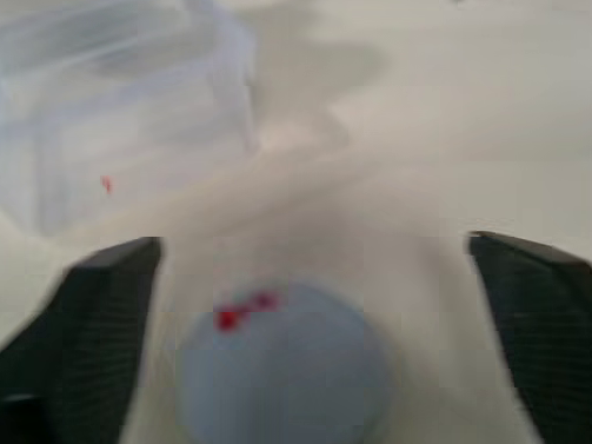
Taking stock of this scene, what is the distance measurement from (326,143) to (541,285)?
107 mm

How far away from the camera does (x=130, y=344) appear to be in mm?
78

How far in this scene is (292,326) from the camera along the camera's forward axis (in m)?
0.103

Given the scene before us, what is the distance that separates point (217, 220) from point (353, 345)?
67 millimetres

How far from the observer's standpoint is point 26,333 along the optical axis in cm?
6.2

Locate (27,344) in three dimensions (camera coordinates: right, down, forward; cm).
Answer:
(-3.6, 1.7, 6.1)

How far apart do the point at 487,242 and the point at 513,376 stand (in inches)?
1.04

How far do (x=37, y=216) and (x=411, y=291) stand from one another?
4.79 inches

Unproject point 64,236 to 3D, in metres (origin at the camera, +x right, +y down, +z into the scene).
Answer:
(-0.078, 0.005, 0.153)

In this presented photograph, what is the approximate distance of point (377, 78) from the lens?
0.649ft

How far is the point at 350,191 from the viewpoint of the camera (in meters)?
0.151

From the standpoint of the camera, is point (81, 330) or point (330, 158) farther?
point (330, 158)

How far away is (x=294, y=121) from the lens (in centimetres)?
18.3

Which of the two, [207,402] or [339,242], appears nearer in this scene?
[207,402]

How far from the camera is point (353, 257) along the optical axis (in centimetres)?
12.7

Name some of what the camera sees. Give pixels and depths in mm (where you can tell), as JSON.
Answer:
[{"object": "grey lid", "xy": [283, 377], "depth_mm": 94}, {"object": "box", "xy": [113, 100]}]

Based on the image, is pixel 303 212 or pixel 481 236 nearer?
pixel 481 236

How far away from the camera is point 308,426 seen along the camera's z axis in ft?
0.289
